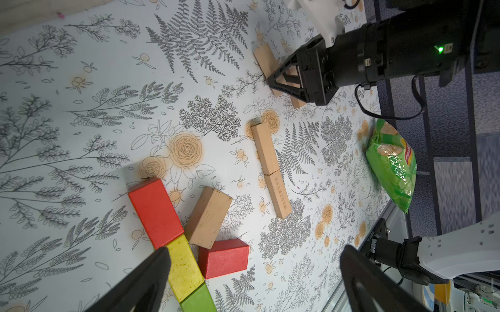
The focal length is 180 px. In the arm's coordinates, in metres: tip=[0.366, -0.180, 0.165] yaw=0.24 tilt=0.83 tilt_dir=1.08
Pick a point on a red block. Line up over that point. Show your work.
Red block: pixel (148, 195)
Going straight down, the gripper lands at: (181, 211)
Error right in the picture ≈ -0.039 m
Error up in the picture ≈ 0.022 m
Picture right, in the arm's axes = (cos(yaw), sin(yaw)) = (cos(0.24), sin(0.24)) = (0.971, 0.238)
Picture up, in the arm's axes = (-sin(yaw), cos(yaw)) = (-0.238, 0.971)
Move = error right * picture right + error up * picture up = -0.039 * (0.971, 0.238) + 0.022 * (-0.238, 0.971) = (-0.043, 0.012) m
Target = tip + move = (0.366, -0.180) + (-0.043, 0.012) = (0.323, -0.168) m
Distance to move = sqrt((-0.043)^2 + 0.012^2) = 0.045 m
Lined up to begin with (within 0.02 m)? 0.045 >= 0.02, so no
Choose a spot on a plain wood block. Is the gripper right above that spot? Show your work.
Plain wood block: pixel (207, 217)
Going straight down, the gripper lands at: (181, 211)
Error right in the picture ≈ 0.021 m
Error up in the picture ≈ -0.004 m
Picture right, in the arm's axes = (cos(yaw), sin(yaw)) = (cos(0.24), sin(0.24)) = (0.971, 0.238)
Picture up, in the arm's axes = (-sin(yaw), cos(yaw)) = (-0.238, 0.971)
Move = error right * picture right + error up * picture up = 0.021 * (0.971, 0.238) + (-0.004) * (-0.238, 0.971) = (0.021, 0.001) m
Target = tip + move = (0.366, -0.180) + (0.021, 0.001) = (0.387, -0.179) m
Distance to move = sqrt(0.021^2 + 0.001^2) = 0.021 m
Lined up (within 0.02 m)? 0.021 >= 0.02, so no
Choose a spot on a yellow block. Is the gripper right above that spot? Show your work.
Yellow block: pixel (186, 278)
Going straight down, the gripper lands at: (181, 211)
Error right in the picture ≈ 0.000 m
Error up in the picture ≈ -0.061 m
Picture right, in the arm's axes = (cos(yaw), sin(yaw)) = (cos(0.24), sin(0.24)) = (0.971, 0.238)
Picture up, in the arm's axes = (-sin(yaw), cos(yaw)) = (-0.238, 0.971)
Move = error right * picture right + error up * picture up = 0.000 * (0.971, 0.238) + (-0.061) * (-0.238, 0.971) = (0.015, -0.059) m
Target = tip + move = (0.366, -0.180) + (0.015, -0.059) = (0.381, -0.239) m
Distance to move = sqrt(0.015^2 + (-0.059)^2) = 0.061 m
Lined up (within 0.02 m)? 0.061 >= 0.02, so no
